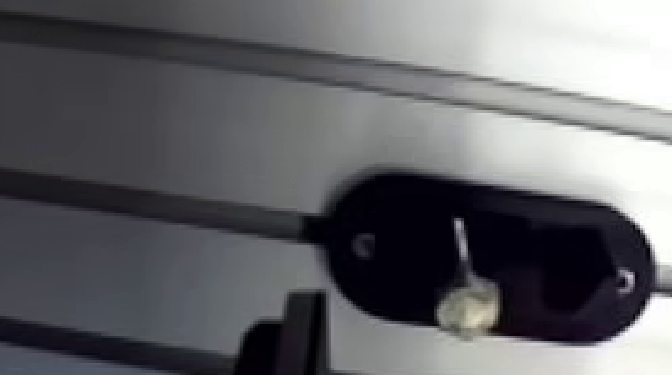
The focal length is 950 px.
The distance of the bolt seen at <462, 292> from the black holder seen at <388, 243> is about 4 cm.
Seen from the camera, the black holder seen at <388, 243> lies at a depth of 28 cm.
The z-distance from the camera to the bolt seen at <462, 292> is 24 cm.
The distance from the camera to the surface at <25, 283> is 30 cm.
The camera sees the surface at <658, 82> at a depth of 29 cm.
